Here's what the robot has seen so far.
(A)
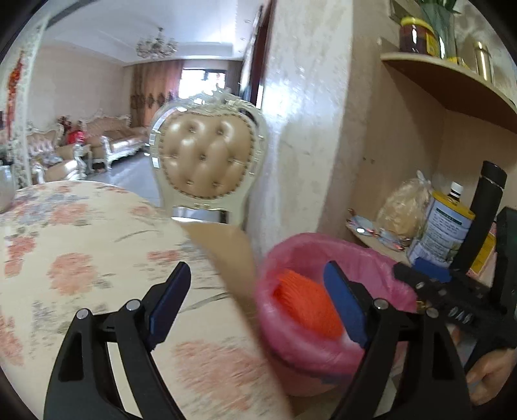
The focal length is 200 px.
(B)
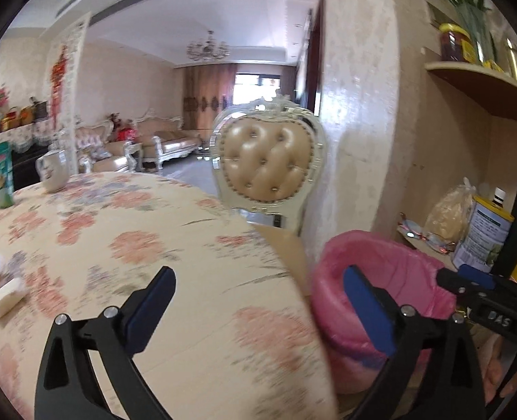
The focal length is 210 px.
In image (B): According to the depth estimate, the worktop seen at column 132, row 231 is 33.4 cm from the camera.
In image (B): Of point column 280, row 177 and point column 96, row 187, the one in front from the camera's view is point column 96, row 187.
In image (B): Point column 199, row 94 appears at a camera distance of 484.2 cm.
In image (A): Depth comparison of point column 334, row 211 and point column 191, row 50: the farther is point column 191, row 50.
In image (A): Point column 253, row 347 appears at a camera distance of 16.9 cm.
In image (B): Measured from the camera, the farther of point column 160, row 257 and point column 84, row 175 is point column 84, row 175.
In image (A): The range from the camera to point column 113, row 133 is 335.2 cm.
